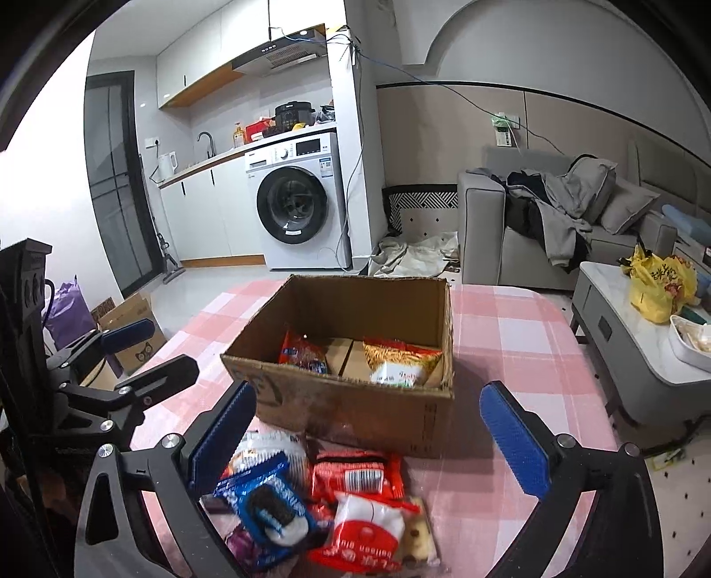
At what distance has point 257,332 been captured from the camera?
33.0 cm

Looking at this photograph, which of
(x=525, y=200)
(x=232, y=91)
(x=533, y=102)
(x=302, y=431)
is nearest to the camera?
(x=302, y=431)

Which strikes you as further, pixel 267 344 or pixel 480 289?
pixel 480 289

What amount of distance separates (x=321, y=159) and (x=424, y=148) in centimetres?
101.0

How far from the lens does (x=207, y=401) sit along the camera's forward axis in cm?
37.9

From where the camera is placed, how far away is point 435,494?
23.0 cm

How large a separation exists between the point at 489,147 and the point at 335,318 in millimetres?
2250

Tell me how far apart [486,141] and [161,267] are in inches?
146.63

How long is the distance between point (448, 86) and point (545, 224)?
1569 millimetres

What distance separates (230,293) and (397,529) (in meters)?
0.724

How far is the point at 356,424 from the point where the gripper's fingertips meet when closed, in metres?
0.150

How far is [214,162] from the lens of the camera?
6.607 feet

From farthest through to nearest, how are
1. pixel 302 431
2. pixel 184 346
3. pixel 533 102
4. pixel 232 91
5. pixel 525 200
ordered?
pixel 232 91, pixel 533 102, pixel 525 200, pixel 184 346, pixel 302 431

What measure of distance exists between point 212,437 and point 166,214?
357.7cm

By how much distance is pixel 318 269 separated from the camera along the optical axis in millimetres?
2238

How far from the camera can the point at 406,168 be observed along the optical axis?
229.1 cm

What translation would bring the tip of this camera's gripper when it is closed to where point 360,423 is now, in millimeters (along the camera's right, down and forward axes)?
(-9, 78, 122)

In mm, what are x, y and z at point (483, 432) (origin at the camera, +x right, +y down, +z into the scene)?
(141, 153, 286)

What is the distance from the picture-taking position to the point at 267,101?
7.046ft

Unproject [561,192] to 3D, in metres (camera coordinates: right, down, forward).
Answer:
(1.288, -0.766, 1.362)

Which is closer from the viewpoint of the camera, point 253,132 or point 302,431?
point 302,431

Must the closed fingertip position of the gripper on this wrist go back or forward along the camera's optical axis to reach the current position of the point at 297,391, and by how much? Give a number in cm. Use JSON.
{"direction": "forward", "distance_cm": 11.8}

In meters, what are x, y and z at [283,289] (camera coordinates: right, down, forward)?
(-0.126, -0.025, 0.389)

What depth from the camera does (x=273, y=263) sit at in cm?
232.5

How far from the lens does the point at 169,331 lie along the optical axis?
5.474ft

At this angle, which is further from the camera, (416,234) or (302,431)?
(416,234)

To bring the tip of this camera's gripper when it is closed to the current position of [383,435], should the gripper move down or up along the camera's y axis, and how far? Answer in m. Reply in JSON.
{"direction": "down", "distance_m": 0.093}
